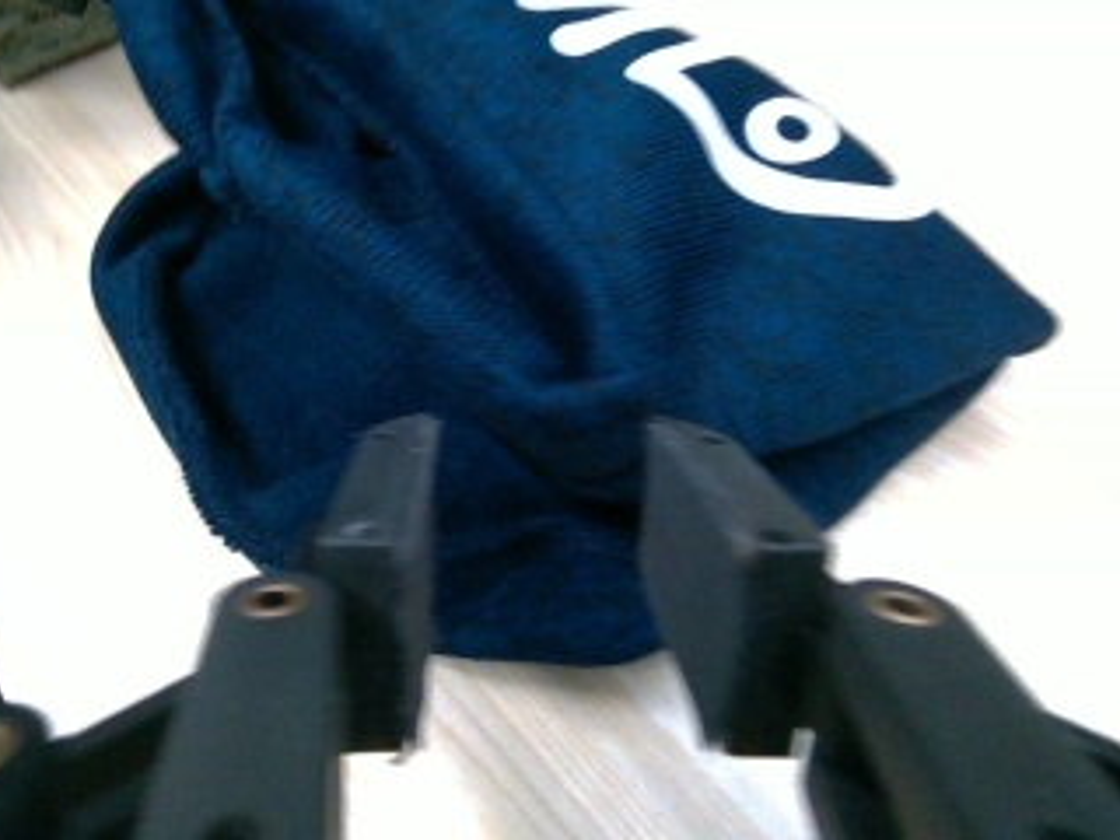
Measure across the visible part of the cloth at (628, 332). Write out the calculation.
True size ≈ 23.8 cm
Endpoints: (110, 332), (1048, 332)
Size in pixels = 1048 - 110 = 938 px
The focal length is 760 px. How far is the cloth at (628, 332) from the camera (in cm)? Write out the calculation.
Depth = focal length * true size / size in pixels = 760 * 23.8 / 938 = 19.3 cm
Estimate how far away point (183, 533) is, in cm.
18.9
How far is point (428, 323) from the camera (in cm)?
16.9
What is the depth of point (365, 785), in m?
0.151
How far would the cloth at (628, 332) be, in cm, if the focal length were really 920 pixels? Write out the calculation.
Depth = focal length * true size / size in pixels = 920 * 23.8 / 938 = 23.3 cm
